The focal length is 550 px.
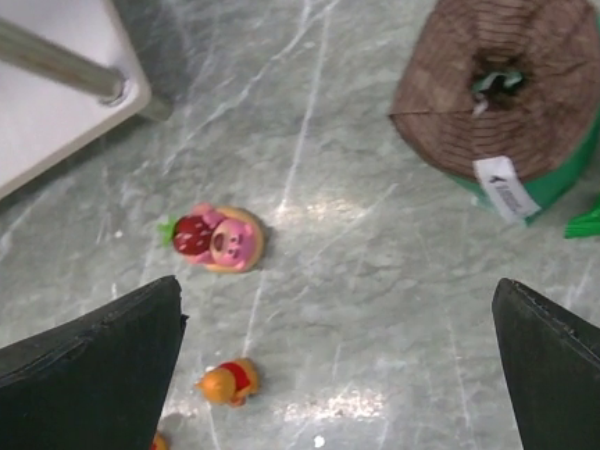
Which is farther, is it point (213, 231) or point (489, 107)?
point (213, 231)

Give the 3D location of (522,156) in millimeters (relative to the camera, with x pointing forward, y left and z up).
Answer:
(279, -118, 36)

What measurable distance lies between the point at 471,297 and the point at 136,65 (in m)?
0.30

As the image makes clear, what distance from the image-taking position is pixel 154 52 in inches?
19.25

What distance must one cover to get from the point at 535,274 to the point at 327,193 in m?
0.17

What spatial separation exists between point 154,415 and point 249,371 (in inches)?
12.14

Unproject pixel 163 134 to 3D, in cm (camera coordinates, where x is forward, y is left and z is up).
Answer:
(48.3, 11.6, 7.8)

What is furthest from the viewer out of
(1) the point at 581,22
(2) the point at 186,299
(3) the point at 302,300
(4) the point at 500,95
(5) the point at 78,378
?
(2) the point at 186,299

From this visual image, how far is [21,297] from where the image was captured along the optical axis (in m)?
0.53

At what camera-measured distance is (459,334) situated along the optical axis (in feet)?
1.30

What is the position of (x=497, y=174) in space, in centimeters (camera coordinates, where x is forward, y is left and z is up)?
(28.5, -10.6, 2.7)

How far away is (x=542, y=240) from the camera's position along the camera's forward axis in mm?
378

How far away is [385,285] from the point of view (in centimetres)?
41.5

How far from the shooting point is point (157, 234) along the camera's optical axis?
1.578 ft

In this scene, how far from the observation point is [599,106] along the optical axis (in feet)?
0.88

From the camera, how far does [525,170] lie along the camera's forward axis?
279 millimetres

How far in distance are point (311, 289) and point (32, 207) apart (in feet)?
0.91

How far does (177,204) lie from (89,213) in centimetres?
8.7

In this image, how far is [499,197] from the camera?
0.974 feet

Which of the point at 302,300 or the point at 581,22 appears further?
the point at 302,300

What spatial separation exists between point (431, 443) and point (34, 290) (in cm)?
37.4

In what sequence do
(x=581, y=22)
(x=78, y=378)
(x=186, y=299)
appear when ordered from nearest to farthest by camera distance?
(x=78, y=378) → (x=581, y=22) → (x=186, y=299)
